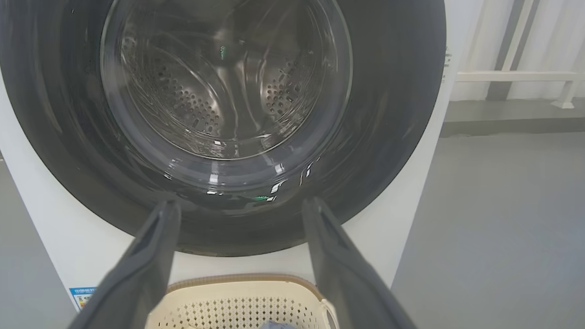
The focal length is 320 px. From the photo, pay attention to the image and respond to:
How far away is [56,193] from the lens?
395mm

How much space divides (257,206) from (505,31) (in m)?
1.312

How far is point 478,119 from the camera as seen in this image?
136.3 cm

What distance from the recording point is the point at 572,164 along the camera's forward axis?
47.72 inches

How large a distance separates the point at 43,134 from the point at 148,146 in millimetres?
121

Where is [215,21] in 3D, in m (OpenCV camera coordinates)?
(-0.090, -0.167, 0.356)

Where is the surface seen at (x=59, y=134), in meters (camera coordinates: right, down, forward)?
(-0.270, -0.034, 0.335)

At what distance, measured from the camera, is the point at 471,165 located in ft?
3.896

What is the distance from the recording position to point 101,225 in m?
0.436

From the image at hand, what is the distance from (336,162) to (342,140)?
0.032 meters

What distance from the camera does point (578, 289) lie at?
2.385 feet

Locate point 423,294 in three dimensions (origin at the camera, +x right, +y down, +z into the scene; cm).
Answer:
(26.5, 26.5, 69.5)

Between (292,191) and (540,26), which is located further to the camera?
(540,26)

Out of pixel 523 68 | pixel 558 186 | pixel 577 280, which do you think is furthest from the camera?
pixel 523 68

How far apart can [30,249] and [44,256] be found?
5.4cm

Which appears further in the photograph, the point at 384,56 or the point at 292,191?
the point at 292,191

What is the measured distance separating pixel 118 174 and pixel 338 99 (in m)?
0.301

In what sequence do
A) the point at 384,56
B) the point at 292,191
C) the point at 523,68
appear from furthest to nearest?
the point at 523,68, the point at 292,191, the point at 384,56

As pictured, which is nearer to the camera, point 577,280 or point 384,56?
point 384,56

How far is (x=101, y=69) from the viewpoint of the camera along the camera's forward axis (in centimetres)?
33.2

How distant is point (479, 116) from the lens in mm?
1381

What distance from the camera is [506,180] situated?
1.110 meters

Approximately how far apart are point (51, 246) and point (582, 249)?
3.717 feet
